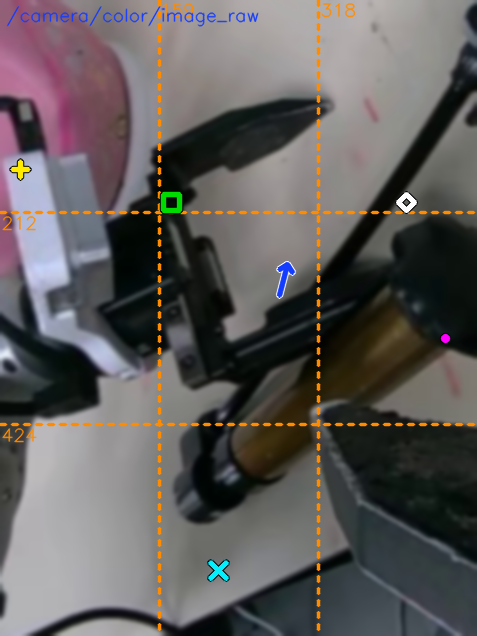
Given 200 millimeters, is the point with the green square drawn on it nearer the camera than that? no
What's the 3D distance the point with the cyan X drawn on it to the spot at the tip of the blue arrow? 160 millimeters
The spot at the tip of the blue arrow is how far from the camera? 321 millimeters
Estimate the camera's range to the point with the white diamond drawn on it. 264 millimeters
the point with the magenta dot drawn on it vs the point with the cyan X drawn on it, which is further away the point with the cyan X drawn on it
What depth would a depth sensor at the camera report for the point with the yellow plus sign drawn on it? 236 millimeters
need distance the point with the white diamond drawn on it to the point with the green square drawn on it 96 millimeters
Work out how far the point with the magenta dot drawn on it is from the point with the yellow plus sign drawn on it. 140 millimeters
